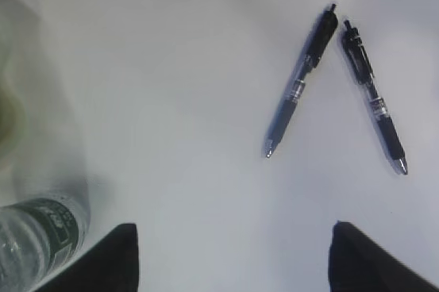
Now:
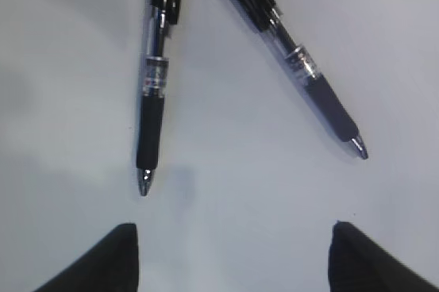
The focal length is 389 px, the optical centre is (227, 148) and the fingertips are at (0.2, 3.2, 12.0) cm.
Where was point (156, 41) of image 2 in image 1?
[302, 73]
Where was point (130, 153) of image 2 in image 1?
[266, 131]
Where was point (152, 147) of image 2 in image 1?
[281, 129]
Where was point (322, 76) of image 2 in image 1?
[389, 117]
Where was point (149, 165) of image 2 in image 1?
[276, 139]
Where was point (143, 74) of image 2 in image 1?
[290, 88]
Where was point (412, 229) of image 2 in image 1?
[426, 232]
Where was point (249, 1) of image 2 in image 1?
[358, 67]
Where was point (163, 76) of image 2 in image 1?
[300, 91]
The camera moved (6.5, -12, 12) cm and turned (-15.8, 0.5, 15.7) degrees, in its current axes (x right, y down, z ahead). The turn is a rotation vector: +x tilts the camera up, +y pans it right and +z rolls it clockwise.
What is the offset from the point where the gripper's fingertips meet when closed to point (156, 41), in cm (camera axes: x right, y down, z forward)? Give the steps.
In image 1: (302, 73)
Lens distortion: small
Without the rotation = (302, 73) rotated by (15.8, -0.5, -15.7) degrees = (265, -66)
Parallax in x = 265 - 156 = 109 px
Pixels from centre = 265 - 227 = 38 px
Depth = (focal length * move right - pixels from centre * move ahead) / parallax = (389 * 6.5 - 38 * 12) / 109 = (2528.5 - 456) / 109 = 2072.5 / 109 = 19.0 cm
Right of the camera = (x - centre x) * depth / focal length = (156 - 227) * 19.0 / 389 = -3.5 cm
Down from the camera = (y - centre y) * depth / focal length = (41 - 148) * 19.0 / 389 = -5.2 cm
From the fingertips = (right, down, depth) - fingertips = (-3.5, -5.2, 19.0) - (0.2, 3.2, 12.0) = (-3.7, -8.4, 7.0) cm
If I closed now, would that point be between the fingertips? no
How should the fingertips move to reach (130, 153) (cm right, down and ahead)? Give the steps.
In image 1: (266, 131)
Lens distortion: small
Without the rotation = (266, 131) rotated by (15.8, -0.5, -15.7) degrees = (243, 10)
Parallax in y = 10 - 153 = -143 px
Pixels from centre = 10 - 148 = -138 px
Depth = (focal length * move down - pixels from centre * move ahead) / parallax = (389 * (-12) - (-138) * 12) / (-143) = (-4668 - (-1656)) / (-143) = -3012 / (-143) = 21.1 cm
Right of the camera = (x - centre x) * depth / focal length = (130 - 227) * 21.1 / 389 = -5.3 cm
Down from the camera = (y - centre y) * depth / focal length = (153 - 148) * 21.1 / 389 = 0.3 cm
From the fingertips = (right, down, depth) - fingertips = (-5.3, 0.3, 21.1) - (0.2, 3.2, 12.0) = (-5.5, -2.9, 9.1) cm
If I closed now, would that point be between the fingertips? no
